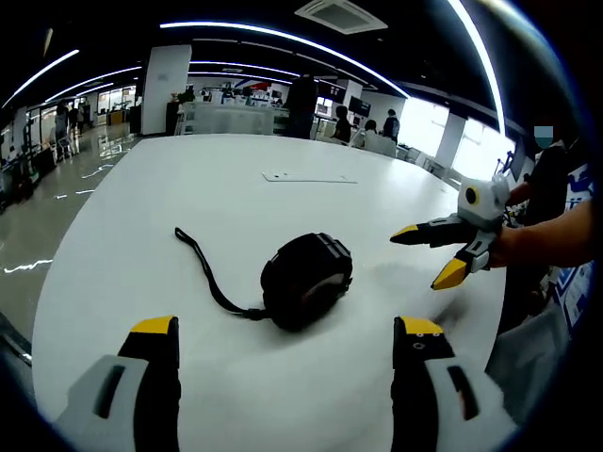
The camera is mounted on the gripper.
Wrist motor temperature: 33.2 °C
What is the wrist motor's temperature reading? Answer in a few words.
33.2 °C
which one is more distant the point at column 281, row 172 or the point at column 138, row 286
point at column 281, row 172
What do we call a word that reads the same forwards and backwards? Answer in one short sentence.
It is called a palindrome.
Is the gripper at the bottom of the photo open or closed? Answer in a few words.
It is open.
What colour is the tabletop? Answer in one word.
White
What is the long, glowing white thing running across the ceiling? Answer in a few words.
A strip light
